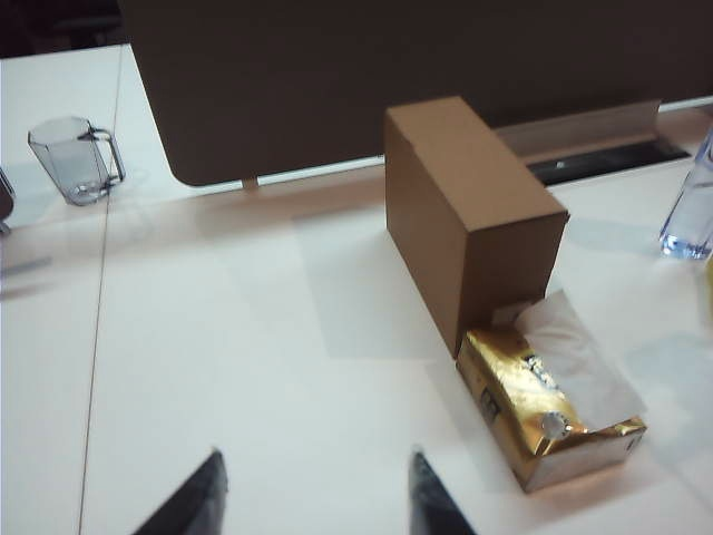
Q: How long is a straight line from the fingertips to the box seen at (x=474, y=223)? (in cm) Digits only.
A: 34.1
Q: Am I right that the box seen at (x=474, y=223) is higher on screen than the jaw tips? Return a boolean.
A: True
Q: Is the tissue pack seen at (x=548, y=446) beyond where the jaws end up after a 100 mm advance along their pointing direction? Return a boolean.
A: True
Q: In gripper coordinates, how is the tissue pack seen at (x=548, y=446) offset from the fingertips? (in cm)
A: right: 14.7 / down: 22.9 / forward: 21.2
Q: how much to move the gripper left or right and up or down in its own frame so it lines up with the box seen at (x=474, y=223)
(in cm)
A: right: 9.4 / down: 8.8
